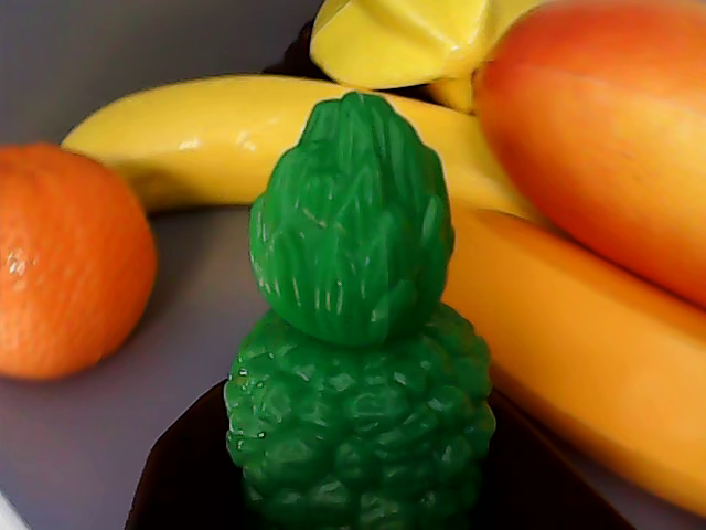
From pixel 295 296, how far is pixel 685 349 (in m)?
0.064

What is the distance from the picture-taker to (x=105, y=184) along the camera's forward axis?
14.6cm

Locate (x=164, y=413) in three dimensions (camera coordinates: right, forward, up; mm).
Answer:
(-44, 146, -31)

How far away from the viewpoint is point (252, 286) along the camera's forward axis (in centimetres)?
18.1

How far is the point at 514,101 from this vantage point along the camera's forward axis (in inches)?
5.16

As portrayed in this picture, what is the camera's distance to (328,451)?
0.082 metres

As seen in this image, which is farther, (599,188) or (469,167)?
(469,167)

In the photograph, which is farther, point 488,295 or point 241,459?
point 488,295

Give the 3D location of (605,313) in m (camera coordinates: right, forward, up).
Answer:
(0.038, 0.120, -0.009)

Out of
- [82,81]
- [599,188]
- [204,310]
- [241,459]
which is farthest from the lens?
[82,81]

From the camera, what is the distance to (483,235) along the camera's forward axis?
0.145 meters

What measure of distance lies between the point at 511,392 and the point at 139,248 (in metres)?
0.081

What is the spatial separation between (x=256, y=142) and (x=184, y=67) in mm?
96

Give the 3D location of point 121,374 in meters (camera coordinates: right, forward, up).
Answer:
(-0.056, 0.155, -0.025)

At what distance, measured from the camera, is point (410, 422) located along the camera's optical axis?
8.4cm

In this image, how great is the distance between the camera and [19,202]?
13.3 cm

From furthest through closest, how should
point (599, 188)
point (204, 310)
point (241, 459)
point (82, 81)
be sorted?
point (82, 81) → point (204, 310) → point (599, 188) → point (241, 459)

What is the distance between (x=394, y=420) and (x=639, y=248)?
0.059 metres

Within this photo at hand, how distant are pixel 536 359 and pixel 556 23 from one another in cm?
6.0

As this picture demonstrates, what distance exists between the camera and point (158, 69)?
0.268 meters

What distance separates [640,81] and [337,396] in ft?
0.223

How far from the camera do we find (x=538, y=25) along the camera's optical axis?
0.131 m
